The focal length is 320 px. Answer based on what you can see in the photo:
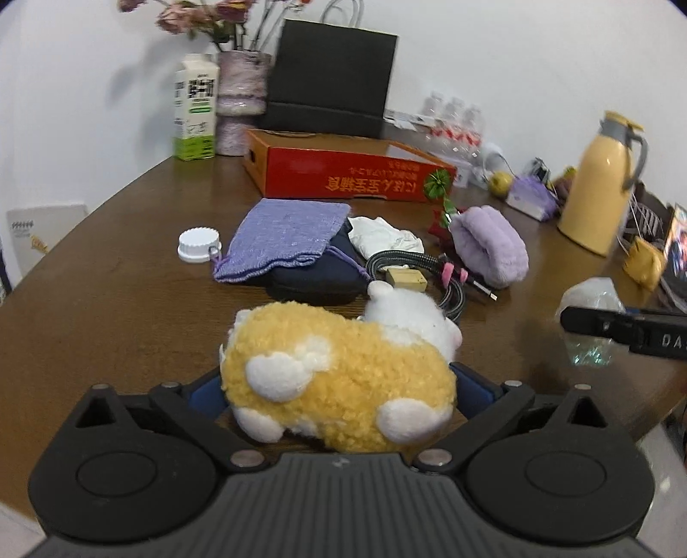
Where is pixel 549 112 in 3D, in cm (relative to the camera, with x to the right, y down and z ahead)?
(65.8, -55.0, 74.8)

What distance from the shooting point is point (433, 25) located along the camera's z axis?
602 mm

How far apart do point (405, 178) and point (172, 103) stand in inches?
24.47

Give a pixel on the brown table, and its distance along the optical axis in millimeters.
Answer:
[107, 279], 219 millimeters

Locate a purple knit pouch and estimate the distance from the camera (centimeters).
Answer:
(283, 238), 24.7 centimeters

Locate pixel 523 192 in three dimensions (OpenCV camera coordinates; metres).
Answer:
(0.420, -0.218, 0.635)

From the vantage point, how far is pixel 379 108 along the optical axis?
62.4 cm

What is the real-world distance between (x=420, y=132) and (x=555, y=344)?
59.1cm

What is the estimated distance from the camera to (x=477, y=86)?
704mm

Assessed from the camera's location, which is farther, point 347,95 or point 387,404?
point 347,95

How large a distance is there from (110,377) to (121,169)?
2.681ft

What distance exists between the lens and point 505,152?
82.0 cm

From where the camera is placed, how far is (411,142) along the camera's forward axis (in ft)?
2.258

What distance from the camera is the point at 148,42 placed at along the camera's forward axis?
51.8 cm

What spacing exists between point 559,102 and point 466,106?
369 millimetres

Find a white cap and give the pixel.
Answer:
(199,244)

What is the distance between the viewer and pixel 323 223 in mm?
270

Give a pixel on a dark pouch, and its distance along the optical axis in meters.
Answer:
(317, 275), 0.222 meters

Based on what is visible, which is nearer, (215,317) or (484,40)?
(215,317)

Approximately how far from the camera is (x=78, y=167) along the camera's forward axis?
0.647 m

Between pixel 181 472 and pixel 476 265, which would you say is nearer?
pixel 181 472
